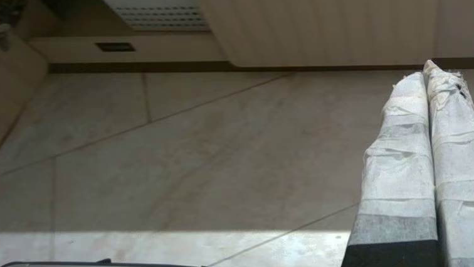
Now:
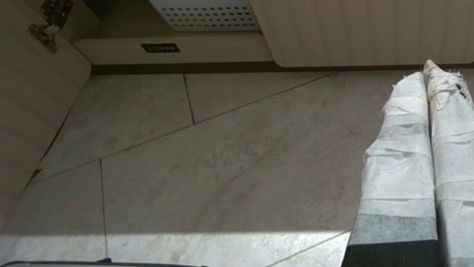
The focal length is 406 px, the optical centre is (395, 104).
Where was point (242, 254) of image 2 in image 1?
[186, 252]
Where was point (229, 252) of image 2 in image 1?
[174, 251]
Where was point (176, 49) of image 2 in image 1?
[131, 48]
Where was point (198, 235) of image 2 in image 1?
[145, 233]
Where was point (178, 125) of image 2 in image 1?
[133, 124]
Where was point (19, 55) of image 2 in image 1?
out of view
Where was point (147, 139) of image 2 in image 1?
[101, 137]
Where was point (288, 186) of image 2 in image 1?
[237, 185]
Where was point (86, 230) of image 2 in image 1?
[33, 227]
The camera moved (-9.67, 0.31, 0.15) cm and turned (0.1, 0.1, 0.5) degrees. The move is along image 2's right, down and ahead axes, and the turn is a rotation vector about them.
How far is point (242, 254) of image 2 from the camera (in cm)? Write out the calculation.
Match in image 1: (186, 252)
Lens distortion: small
Corrected for the turn = (186, 252) rotated by (-0.1, -0.1, -0.5) degrees = (186, 255)
Shift in x = 186 - 242 = -56 px
Pixels from centre = 186 - 395 = -209 px
Depth = (focal length × move right - pixels from centre × move ahead) / shift = (406 × (-9.67) - (-209) × 0.15) / (-56) = (-3926.02 - (-31.35)) / (-56) = -3894.67 / (-56) = 69.5 cm
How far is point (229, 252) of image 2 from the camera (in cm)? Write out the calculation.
Match in image 1: (174, 251)
Lens distortion: small
Corrected for the turn = (174, 251) rotated by (-0.1, -0.1, -0.5) degrees = (174, 254)
Shift in x = 174 - 229 = -55 px
Pixels from centre = 174 - 395 = -221 px
Depth = (focal length × move right - pixels from centre × move ahead) / shift = (406 × (-9.67) - (-221) × 0.15) / (-55) = (-3926.02 - (-33.15)) / (-55) = -3892.87 / (-55) = 70.8 cm
